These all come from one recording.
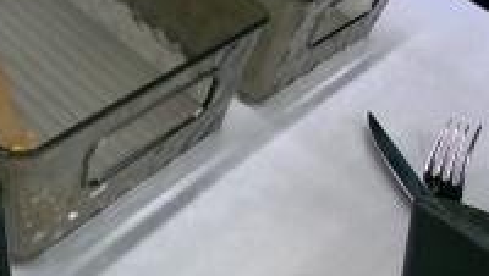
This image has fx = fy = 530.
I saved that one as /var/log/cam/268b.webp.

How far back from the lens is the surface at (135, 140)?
28.4cm.
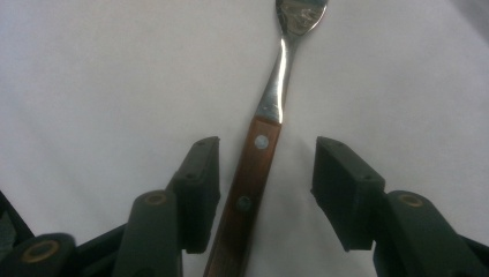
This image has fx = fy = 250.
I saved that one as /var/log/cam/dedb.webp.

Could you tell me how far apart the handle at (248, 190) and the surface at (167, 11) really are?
9.5cm.
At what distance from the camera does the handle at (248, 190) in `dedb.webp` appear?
11.3cm.
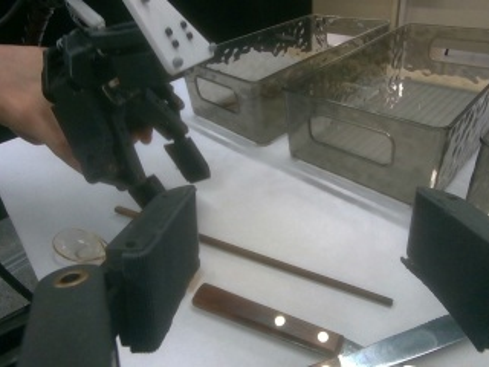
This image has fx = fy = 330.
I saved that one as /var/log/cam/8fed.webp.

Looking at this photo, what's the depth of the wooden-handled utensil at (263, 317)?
20.1cm.
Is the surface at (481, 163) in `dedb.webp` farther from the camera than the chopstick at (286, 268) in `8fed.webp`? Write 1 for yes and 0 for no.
0
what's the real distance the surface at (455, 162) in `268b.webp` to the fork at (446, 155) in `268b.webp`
0.7cm.
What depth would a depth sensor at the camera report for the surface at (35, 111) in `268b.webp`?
27.7cm.
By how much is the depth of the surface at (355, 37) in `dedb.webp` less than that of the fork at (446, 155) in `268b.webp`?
23.6cm.
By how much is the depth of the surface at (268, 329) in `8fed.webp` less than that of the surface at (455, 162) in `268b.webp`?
15.6cm.
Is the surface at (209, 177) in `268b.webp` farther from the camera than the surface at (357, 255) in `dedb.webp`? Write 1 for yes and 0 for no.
1
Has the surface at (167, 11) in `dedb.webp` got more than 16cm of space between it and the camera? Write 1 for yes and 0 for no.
0
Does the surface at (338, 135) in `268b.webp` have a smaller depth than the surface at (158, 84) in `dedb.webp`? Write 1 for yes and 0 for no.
0
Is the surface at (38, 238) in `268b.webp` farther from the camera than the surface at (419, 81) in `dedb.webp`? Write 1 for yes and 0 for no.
1
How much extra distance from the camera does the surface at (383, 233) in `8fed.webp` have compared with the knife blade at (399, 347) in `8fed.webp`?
7.7cm.
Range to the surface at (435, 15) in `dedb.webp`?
12.0cm.
